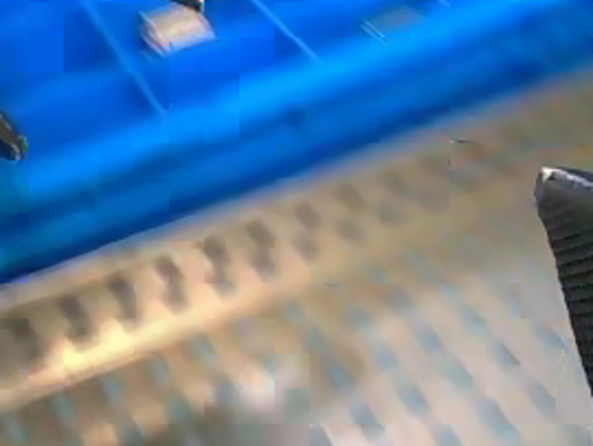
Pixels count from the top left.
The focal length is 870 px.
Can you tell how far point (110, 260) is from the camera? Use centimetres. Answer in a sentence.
Point (110, 260) has a depth from the camera of 23.5 cm.

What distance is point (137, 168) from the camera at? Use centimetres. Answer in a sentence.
Point (137, 168) lies at roughly 23.3 cm from the camera.

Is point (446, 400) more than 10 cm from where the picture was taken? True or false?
true

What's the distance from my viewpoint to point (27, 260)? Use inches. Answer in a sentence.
Point (27, 260) sits 9.0 in from the camera.

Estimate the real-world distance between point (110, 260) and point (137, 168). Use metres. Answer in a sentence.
The direct distance between point (110, 260) and point (137, 168) works out to 0.026 m.

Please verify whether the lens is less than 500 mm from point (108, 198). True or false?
true

